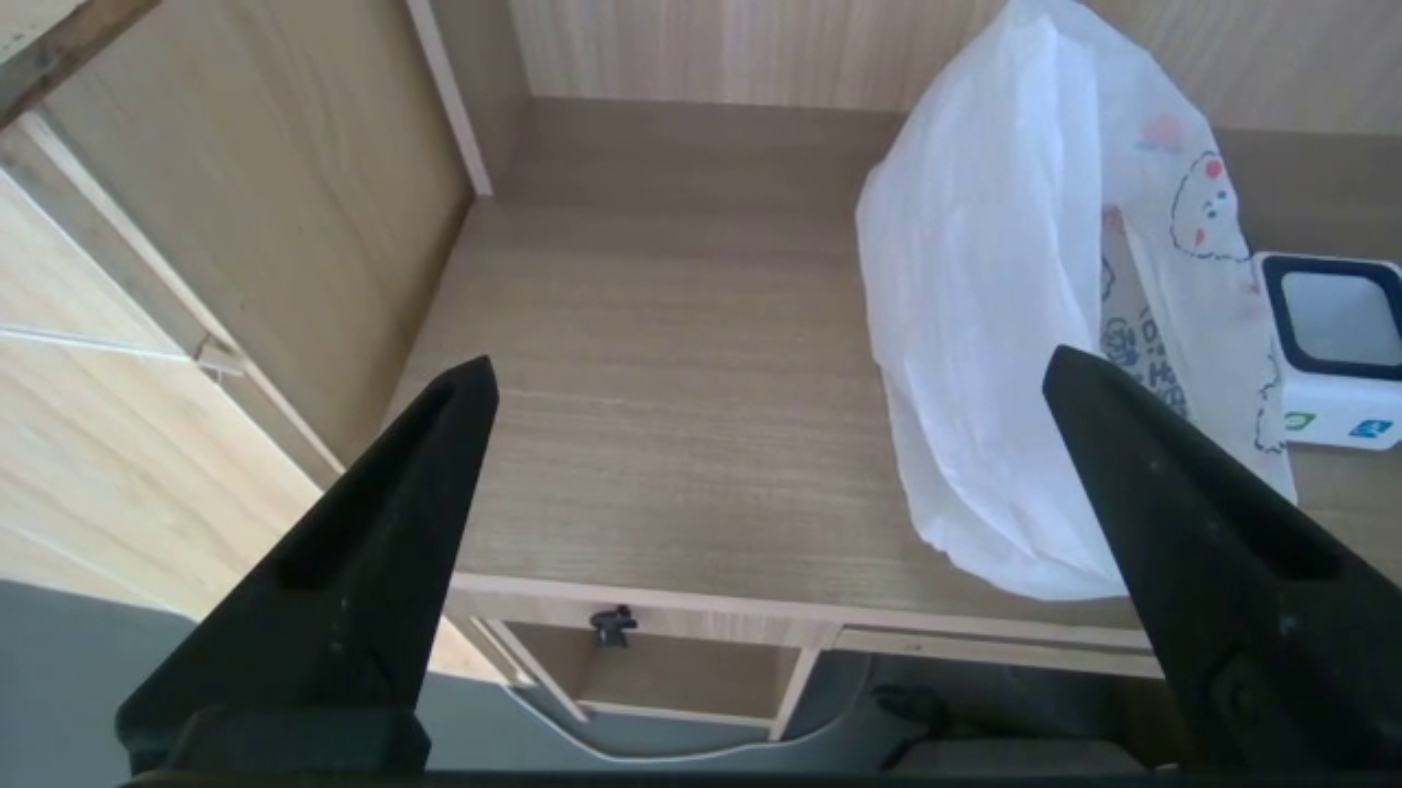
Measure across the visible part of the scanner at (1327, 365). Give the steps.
True span ~ 12.3 cm
Edges: (1327, 257), (1327, 445)
Span in pixels = 445 - 257 = 188 px
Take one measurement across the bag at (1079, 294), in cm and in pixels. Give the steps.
True span ~ 23.1 cm
Edges: (871, 342), (1249, 256)
Span in pixels = sqrt((1249 - 871)**2 + (342 - 256)**2) = 388 px
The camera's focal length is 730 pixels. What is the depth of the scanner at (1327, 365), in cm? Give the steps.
Depth = focal length * true span / span in pixels = 730 * 12.3 / 188 = 47.8 cm
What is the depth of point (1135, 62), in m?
0.448
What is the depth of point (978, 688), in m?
1.065
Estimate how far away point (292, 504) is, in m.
0.534
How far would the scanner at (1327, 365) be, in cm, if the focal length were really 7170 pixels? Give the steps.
Depth = focal length * true span / span in pixels = 7170 * 12.3 / 188 = 469.1 cm
